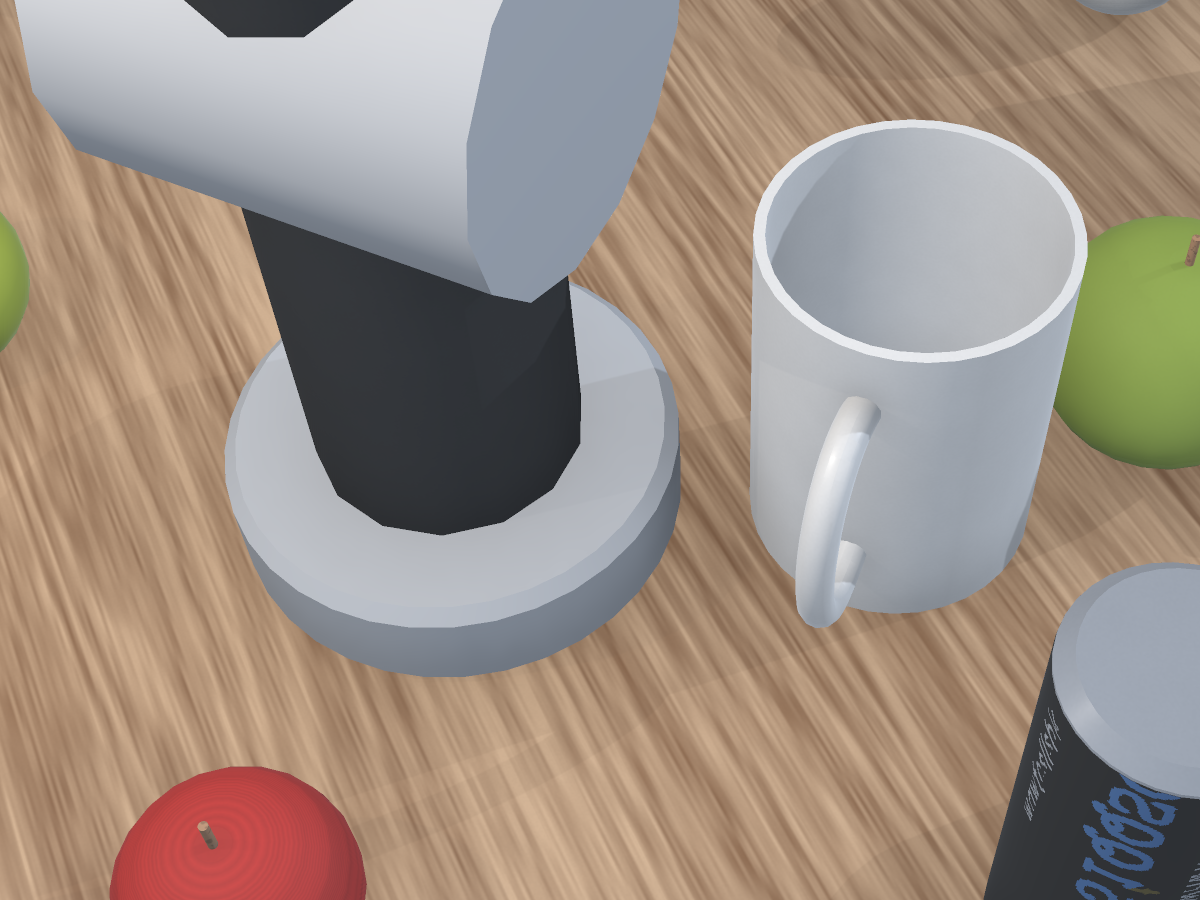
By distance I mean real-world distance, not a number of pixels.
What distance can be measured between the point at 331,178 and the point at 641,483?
0.168 metres

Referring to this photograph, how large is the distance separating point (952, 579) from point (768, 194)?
125 millimetres

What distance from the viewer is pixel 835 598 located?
485 millimetres

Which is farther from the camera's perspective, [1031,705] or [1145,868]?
[1031,705]

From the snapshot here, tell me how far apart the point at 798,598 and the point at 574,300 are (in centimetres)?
13.6

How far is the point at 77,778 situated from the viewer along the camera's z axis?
0.508m

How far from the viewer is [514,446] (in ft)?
1.599

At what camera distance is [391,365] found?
44.8cm

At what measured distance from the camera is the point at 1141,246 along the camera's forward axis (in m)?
0.513

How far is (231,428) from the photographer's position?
1.762 ft

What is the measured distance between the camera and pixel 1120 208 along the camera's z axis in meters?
0.612

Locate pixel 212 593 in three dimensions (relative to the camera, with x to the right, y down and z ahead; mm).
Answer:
(-115, 43, 542)

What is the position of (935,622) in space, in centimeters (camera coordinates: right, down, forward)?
(9.6, 4.9, 52.1)

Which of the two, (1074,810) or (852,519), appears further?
(852,519)

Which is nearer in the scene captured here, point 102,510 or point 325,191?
point 325,191

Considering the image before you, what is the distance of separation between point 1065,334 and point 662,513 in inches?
5.00

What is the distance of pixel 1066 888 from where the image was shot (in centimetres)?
39.8
